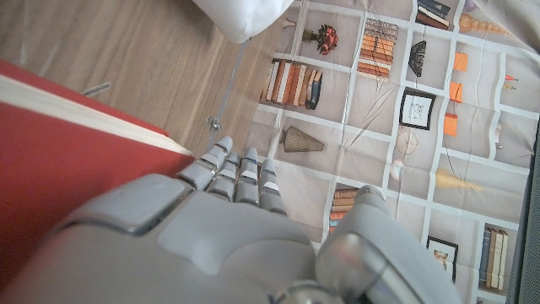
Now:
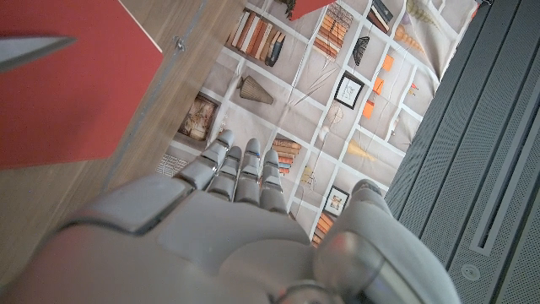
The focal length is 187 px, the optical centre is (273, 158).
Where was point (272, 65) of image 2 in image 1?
[314, 107]
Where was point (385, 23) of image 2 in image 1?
[441, 18]
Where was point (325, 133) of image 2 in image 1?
[399, 169]
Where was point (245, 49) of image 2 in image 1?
[281, 99]
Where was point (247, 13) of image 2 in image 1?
[277, 63]
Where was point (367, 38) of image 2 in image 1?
[423, 42]
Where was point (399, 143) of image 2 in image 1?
[513, 157]
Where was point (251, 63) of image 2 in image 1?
[291, 112]
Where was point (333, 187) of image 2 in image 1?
[431, 239]
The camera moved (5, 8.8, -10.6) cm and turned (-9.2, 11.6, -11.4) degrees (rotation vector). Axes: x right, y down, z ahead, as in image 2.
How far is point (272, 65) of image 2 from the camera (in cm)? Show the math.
Match in image 1: (314, 107)
Lens distortion: small, but non-square pixels can throw off triangulation
Estimated depth: about 67.3 cm
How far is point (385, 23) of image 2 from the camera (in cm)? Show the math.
Match in image 1: (441, 18)
Lens distortion: small, but non-square pixels can throw off triangulation
Estimated depth: about 74.7 cm
